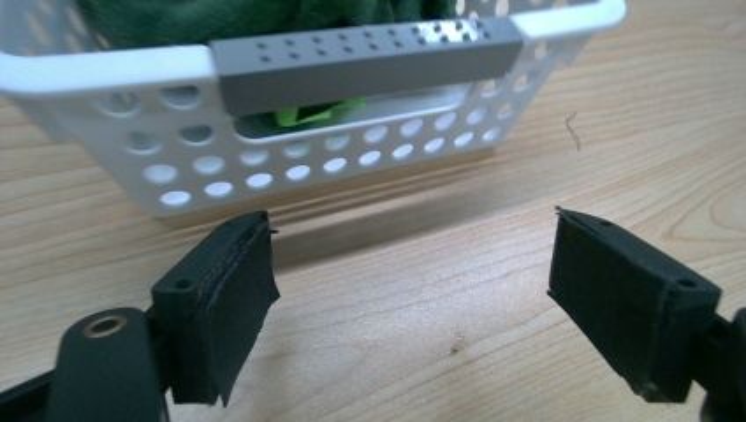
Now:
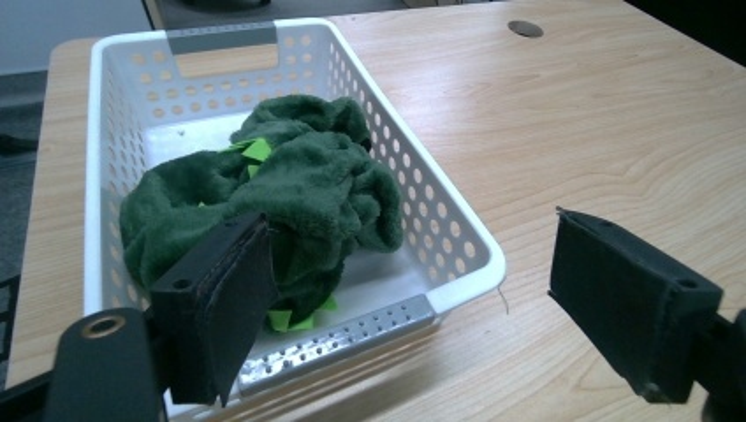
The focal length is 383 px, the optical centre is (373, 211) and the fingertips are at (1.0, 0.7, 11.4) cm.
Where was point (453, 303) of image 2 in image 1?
[553, 35]
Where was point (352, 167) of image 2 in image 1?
out of view
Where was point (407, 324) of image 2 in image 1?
[486, 44]
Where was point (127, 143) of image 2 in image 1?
out of view
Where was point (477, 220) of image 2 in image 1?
out of view
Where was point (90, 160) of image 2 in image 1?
out of view
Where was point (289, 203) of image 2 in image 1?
out of view
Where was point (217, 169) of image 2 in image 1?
out of view
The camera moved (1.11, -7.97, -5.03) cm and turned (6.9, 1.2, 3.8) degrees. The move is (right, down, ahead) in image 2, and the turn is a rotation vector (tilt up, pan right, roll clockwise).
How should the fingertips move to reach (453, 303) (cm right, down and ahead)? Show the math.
Same point in image 1: (553, 35)
Lens distortion: small
Without the rotation = (553, 35) rotated by (-6.9, -1.2, -3.8) degrees = (525, 79)
Shift in y = 79 - 303 = -224 px
Pixels from centre = 79 - 211 = -132 px
Depth = (focal length · move down - pixels from centre · move ahead) / shift = (383 · (-7.97) - (-132) · (-5.03)) / (-224) = (-3052.51 - 663.96) / (-224) = -3716.47 / (-224) = 16.6 cm
Right of the camera = (x - centre x) · depth / focal length = (453 - 373) · 16.6 / 383 = 3.5 cm
Down from the camera = (y - centre y) · depth / focal length = (303 - 211) · 16.6 / 383 = 4.0 cm
From the fingertips = (right, down, depth) - fingertips = (3.5, 4.0, 16.6) - (1.0, 0.7, 11.4) = (2.5, 3.3, 5.2) cm
If I closed now, would that point be between the fingertips? no
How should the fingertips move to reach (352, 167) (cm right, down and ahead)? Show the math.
Same point in image 1: out of view, so can't triangulate
Estimated depth ≈ 20.5 cm
Right of the camera = (x - centre x) · depth / focal length = (352 - 373) · 20.5 / 383 = -1.1 cm
Down from the camera = (y - centre y) · depth / focal length = (167 - 211) · 20.5 / 383 = -2.4 cm
From the fingertips = (right, down, depth) - fingertips = (-1.1, -2.4, 20.5) - (1.0, 0.7, 11.4) = (-2.1, -3.1, 9.1) cm
If I closed now, would that point be between the fingertips? no
